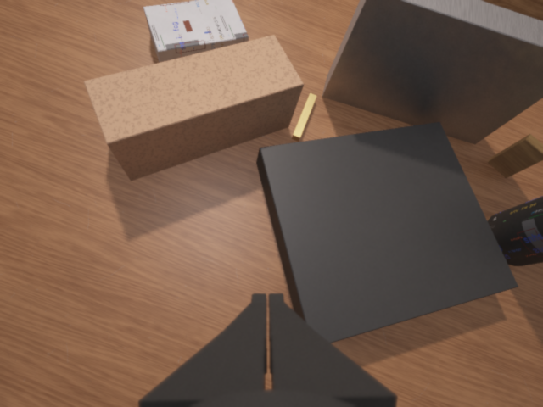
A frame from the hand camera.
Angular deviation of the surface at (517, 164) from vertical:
0°
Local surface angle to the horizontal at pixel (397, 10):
90°
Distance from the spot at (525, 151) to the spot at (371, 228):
0.226 metres
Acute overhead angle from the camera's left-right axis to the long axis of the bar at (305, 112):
70°
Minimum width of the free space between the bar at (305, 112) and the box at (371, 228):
0.020 metres
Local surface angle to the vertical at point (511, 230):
0°
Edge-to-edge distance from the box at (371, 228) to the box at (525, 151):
0.078 metres
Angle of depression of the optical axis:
68°
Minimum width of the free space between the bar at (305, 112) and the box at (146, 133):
0.008 metres
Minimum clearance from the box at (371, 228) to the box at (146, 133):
0.030 metres
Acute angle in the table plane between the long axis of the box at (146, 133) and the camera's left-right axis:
26°
